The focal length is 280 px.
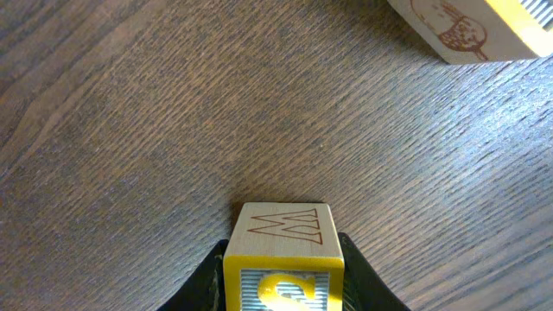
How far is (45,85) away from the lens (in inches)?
3.55

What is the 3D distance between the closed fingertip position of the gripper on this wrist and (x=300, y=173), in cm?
2.9

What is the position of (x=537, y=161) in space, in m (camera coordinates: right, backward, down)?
(0.086, -0.092, 0.002)

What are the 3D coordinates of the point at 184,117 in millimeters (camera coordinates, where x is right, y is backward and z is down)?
(-30, -92, -13)

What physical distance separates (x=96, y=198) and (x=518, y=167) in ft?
0.480

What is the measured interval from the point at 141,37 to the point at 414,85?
0.085 m

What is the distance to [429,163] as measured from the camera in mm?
93

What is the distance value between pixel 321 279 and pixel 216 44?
7.3 centimetres

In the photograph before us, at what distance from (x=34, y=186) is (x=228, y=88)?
79 mm

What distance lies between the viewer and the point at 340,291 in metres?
0.071

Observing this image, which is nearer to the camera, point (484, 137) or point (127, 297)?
point (484, 137)

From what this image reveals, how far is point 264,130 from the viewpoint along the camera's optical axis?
92 millimetres

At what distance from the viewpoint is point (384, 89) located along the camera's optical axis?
3.44 inches

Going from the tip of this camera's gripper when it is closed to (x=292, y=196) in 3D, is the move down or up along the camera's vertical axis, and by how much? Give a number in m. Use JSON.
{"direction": "up", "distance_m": 0.020}

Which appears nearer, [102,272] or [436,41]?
[436,41]

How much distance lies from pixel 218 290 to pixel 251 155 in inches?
1.65

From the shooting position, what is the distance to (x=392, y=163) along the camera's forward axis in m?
0.094

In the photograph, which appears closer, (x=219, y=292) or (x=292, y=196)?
(x=219, y=292)

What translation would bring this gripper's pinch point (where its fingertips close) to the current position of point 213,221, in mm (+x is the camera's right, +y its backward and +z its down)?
(-22, -6, -10)

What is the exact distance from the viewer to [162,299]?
111 mm

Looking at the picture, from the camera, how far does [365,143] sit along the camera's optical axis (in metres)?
0.092

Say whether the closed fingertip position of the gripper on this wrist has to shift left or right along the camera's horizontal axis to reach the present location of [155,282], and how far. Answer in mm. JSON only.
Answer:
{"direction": "left", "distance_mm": 47}

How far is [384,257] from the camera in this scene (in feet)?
0.338

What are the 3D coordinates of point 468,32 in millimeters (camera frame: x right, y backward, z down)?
(44, -64, -28)

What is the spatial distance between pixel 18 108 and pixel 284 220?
9.6 centimetres
